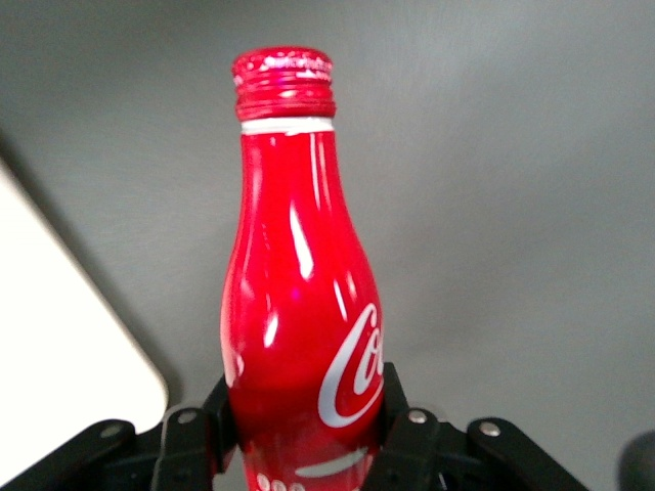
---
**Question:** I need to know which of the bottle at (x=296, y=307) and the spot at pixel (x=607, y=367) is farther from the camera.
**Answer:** spot at pixel (x=607, y=367)

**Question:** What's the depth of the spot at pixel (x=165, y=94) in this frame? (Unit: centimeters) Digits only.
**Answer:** 26.2

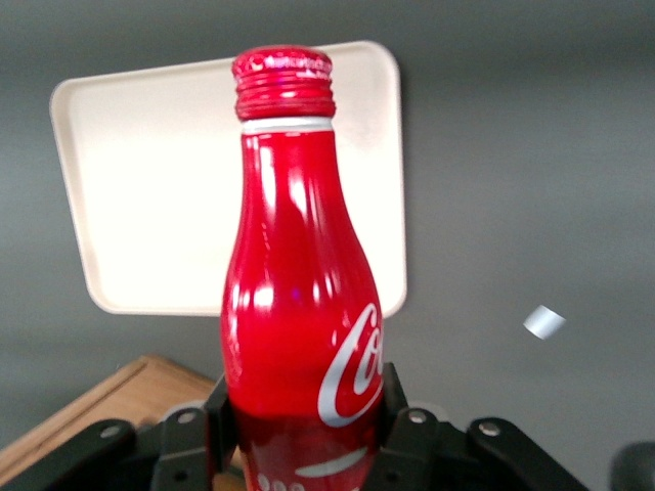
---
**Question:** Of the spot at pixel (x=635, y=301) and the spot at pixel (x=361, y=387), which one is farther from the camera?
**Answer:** spot at pixel (x=635, y=301)

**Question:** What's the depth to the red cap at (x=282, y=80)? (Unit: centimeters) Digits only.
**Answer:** 9.7

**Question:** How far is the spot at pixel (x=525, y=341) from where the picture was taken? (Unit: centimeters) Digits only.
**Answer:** 38.8

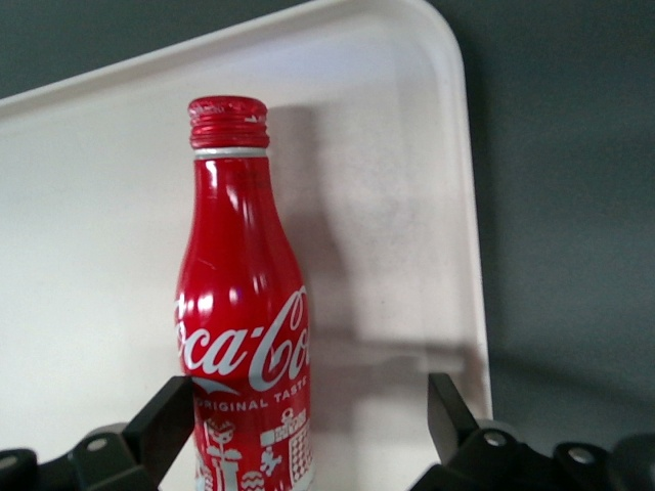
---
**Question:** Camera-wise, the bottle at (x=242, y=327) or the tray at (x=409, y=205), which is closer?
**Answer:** bottle

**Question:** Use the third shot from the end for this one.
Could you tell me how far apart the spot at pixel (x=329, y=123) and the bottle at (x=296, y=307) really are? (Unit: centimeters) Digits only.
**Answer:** 5.0

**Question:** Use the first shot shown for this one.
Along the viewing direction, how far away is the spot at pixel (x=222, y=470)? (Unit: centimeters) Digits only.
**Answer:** 11.7

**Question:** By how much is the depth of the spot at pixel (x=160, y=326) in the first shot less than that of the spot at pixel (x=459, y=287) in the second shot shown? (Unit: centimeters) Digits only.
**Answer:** 10.1

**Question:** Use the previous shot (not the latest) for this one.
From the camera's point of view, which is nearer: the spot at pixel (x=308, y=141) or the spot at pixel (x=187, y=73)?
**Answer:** spot at pixel (x=308, y=141)

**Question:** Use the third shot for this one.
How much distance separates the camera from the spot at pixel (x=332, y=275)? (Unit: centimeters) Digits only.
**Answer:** 17.9

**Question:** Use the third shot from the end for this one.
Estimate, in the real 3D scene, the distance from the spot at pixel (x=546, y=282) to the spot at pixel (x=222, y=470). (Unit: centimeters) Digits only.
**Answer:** 26.4

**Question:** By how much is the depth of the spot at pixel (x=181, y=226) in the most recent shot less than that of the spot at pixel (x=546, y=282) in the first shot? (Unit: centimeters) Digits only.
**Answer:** 9.4

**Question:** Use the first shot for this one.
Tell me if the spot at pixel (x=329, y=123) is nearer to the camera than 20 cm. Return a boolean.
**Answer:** true

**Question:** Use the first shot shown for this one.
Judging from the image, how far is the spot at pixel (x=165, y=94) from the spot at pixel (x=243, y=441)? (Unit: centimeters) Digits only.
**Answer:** 23.1

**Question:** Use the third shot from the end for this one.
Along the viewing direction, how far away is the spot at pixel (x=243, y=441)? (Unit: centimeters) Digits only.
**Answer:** 12.0

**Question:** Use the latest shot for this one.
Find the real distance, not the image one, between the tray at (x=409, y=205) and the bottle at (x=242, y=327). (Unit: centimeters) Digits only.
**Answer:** 8.2

